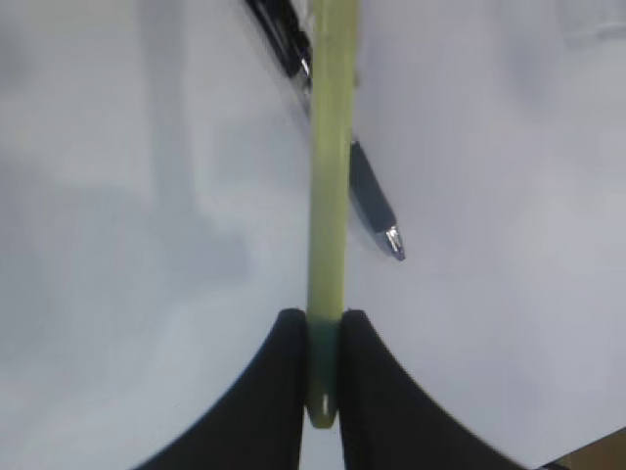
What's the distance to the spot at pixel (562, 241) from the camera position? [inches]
That's 8.8 in.
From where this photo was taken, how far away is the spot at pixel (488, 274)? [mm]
The spot at pixel (488, 274) sits about 218 mm away.
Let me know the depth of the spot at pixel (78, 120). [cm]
Roughly 18.8 cm.
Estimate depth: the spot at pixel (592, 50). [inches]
Its depth is about 8.7 in.
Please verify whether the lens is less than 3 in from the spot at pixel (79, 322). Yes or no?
No
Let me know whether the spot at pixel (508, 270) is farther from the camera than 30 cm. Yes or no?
No
